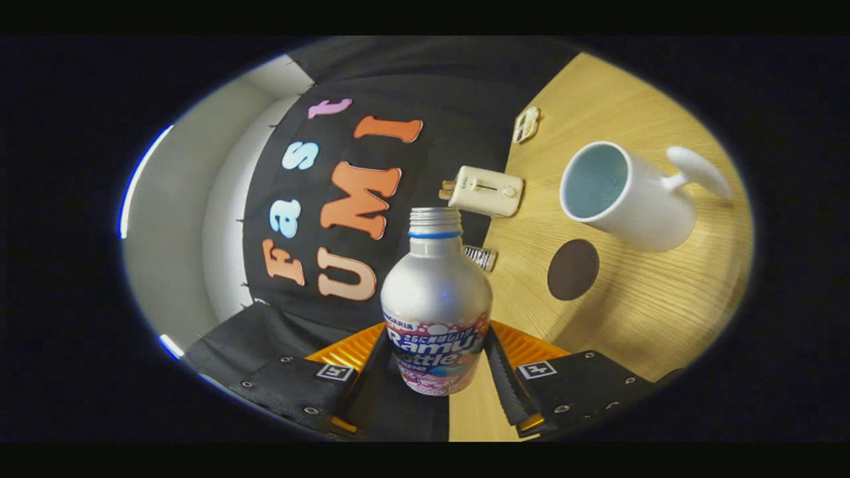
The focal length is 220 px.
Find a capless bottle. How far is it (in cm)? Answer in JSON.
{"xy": [435, 299], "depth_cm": 9.8}
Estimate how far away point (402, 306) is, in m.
0.101
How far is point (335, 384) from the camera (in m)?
0.062
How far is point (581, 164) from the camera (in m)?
0.102
